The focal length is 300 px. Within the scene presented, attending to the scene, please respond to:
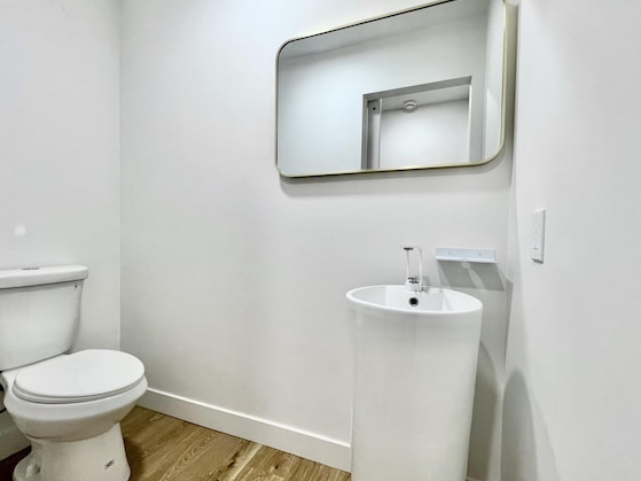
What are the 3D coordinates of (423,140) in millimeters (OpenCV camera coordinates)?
(399, -384, 1162)

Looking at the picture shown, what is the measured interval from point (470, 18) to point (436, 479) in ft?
4.89

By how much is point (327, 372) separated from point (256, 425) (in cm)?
48

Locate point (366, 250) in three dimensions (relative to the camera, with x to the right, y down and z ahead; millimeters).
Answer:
(192, 44, 1254)

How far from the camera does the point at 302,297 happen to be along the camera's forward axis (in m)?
1.37

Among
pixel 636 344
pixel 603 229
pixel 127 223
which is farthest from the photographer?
pixel 127 223

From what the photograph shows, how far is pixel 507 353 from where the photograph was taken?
1.02 meters

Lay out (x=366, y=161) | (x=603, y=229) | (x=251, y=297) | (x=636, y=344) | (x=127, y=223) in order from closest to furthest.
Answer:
1. (x=636, y=344)
2. (x=603, y=229)
3. (x=366, y=161)
4. (x=251, y=297)
5. (x=127, y=223)

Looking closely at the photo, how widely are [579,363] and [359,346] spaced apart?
509 mm

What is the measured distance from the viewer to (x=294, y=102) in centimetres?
138

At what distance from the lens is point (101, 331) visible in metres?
1.76

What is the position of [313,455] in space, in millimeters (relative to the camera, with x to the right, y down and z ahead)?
(-29, 948, 1325)

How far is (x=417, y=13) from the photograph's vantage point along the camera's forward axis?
1.14 m

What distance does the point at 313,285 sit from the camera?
1.35 meters

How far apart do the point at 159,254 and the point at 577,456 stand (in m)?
1.84

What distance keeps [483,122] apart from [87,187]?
77.2 inches

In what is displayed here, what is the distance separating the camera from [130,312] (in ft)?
5.96

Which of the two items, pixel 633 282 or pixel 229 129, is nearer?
pixel 633 282

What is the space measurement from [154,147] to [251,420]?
1.54 m

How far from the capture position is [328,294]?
51.9 inches

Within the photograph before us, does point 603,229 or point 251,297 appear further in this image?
point 251,297

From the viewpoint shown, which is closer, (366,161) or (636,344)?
(636,344)

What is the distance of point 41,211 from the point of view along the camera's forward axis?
1.51 m
